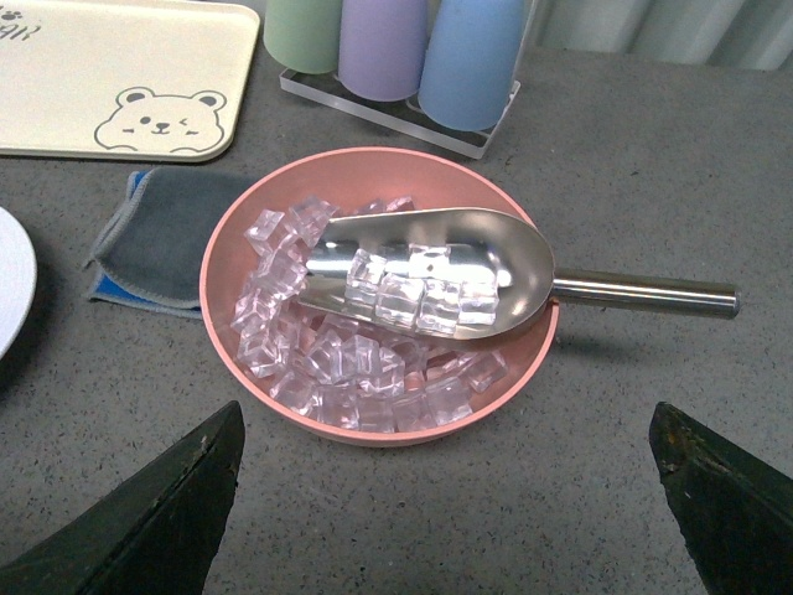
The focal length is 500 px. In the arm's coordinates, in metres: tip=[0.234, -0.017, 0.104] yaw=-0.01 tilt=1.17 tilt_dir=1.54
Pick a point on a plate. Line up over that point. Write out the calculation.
Plate: at (17, 257)
Going straight down, the gripper lands at: (385, 577)
Offset right in the image: about -0.256 m
Offset up in the image: about 0.180 m
Image right, in the arm's axes = (cos(yaw), sin(yaw)) = (cos(-0.01), sin(-0.01)) = (1.000, -0.010)
Image up, in the arm's axes = (-sin(yaw), cos(yaw)) = (0.010, 1.000)
Move = offset right * image right + offset up * image up = -0.256 * (1.000, -0.010) + 0.180 * (0.010, 1.000) = (-0.254, 0.183) m
New position = tip + move = (0.234, -0.017) + (-0.254, 0.183) = (-0.020, 0.166) m
Distance to move = sqrt((-0.254)^2 + 0.183^2) = 0.313 m
Lined up before moving (within 0.02 m)? 0.313 >= 0.02, so no
